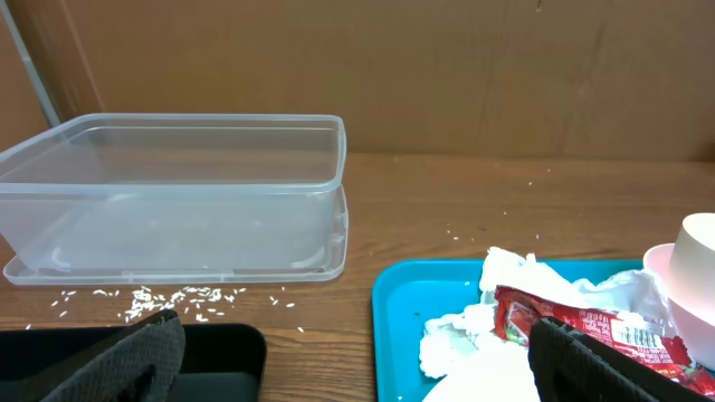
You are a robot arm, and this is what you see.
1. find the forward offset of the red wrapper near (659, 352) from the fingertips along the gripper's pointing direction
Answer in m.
0.115
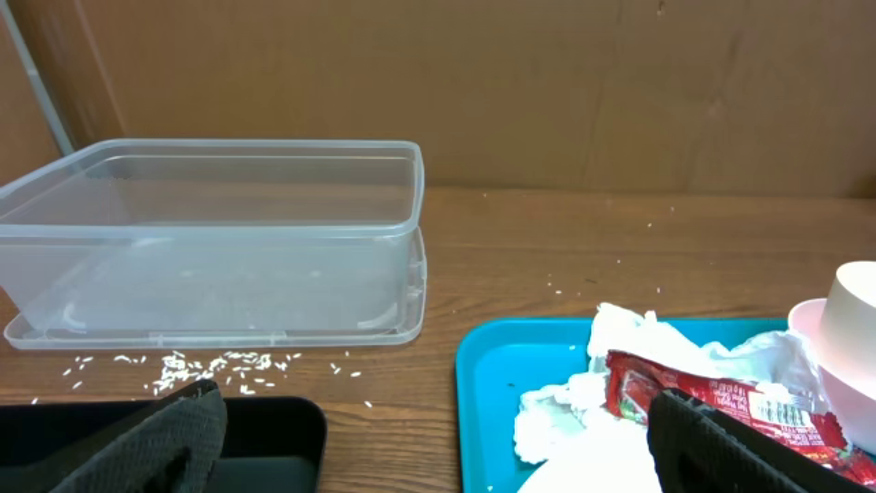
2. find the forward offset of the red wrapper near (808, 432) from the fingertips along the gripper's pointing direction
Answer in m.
0.115
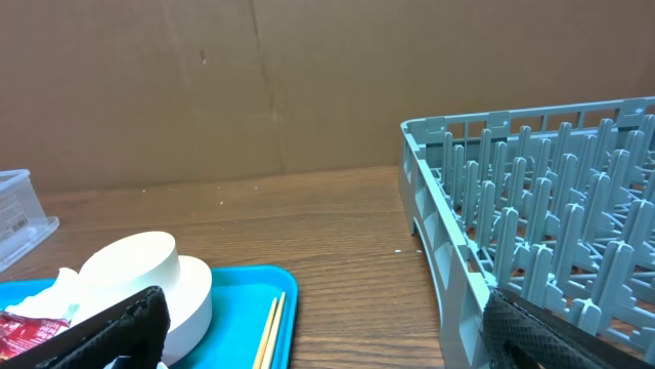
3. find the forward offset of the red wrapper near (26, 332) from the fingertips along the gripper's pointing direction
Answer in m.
0.154
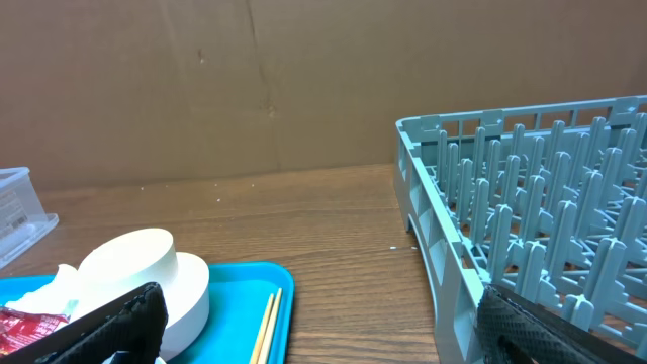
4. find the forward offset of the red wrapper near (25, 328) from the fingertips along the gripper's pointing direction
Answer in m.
0.154
